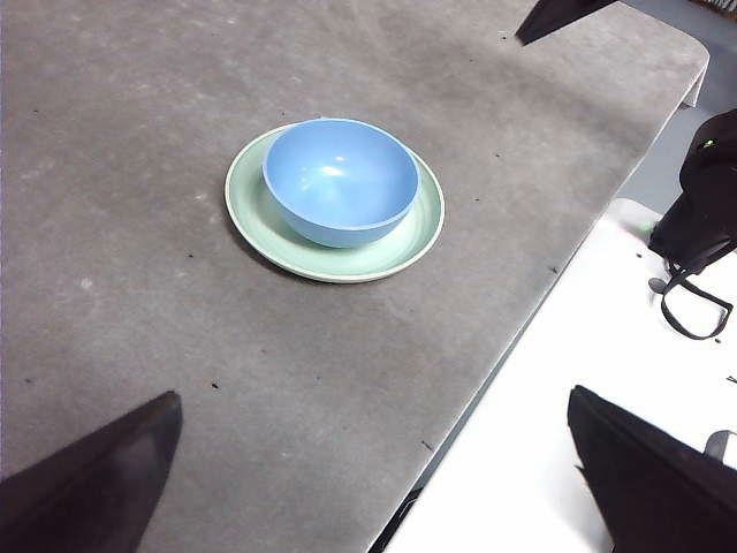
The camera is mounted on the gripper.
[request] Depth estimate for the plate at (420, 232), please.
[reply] It's 49.6 cm away.
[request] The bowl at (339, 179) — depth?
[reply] It's 50.5 cm away.
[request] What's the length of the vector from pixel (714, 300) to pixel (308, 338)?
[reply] It comes to 38.1 cm.
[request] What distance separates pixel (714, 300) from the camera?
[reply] About 49.4 cm.
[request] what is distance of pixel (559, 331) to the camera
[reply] Depth: 45.5 cm.
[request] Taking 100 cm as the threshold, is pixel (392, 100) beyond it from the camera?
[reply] no
